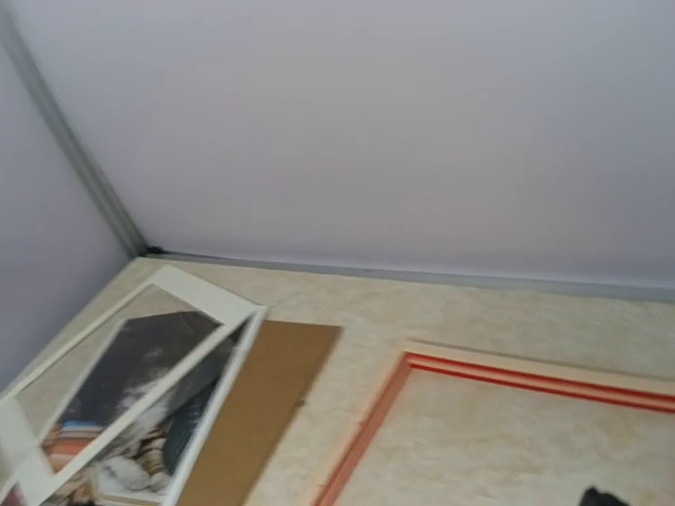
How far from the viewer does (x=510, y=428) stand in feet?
1.575

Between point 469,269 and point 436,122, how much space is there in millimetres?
210

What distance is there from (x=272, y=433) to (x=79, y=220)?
0.651 metres

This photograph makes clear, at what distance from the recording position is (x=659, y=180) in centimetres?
48.5

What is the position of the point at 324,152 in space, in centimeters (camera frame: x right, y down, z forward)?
(-1.0, -13.0, 68.4)

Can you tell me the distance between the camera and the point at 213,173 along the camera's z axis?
2.708 ft

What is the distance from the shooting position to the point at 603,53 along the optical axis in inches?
17.25

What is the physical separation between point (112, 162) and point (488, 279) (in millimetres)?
701

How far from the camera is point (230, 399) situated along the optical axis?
63.3 centimetres

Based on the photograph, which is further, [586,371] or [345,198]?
[345,198]

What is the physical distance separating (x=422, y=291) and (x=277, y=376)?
211 mm

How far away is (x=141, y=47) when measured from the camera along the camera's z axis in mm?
722

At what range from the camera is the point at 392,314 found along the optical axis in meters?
0.666

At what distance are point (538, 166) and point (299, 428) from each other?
0.381 metres

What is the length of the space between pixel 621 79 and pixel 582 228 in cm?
18.0

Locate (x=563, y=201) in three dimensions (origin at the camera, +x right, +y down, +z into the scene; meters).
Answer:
(0.253, -0.056, 0.559)

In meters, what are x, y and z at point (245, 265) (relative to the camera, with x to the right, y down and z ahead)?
(-0.146, 0.020, 0.898)

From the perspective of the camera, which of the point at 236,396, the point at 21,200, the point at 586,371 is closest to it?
the point at 586,371

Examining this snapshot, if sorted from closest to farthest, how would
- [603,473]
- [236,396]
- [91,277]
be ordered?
[603,473] < [236,396] < [91,277]

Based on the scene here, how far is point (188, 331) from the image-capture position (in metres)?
0.777

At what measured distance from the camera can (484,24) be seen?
1.572 feet

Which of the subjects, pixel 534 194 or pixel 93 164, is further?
pixel 93 164

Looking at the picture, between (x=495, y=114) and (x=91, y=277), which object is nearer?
(x=495, y=114)
